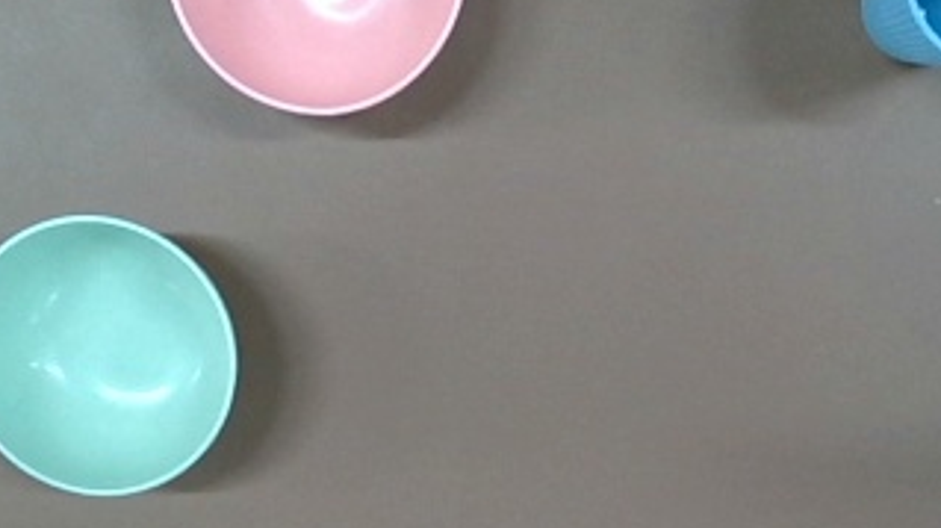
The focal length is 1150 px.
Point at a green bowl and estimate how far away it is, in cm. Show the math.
Location: (98, 361)
Edges: (97, 216), (97, 494)
Size in the image = 494 − 216 = 278 px
True size ≈ 13.4 cm
Depth = focal length × true size ÷ size in the image = 1150 × 13.4 ÷ 278 = 55.4 cm
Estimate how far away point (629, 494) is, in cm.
60.3
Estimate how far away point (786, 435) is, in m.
0.595
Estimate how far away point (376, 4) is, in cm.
54.7
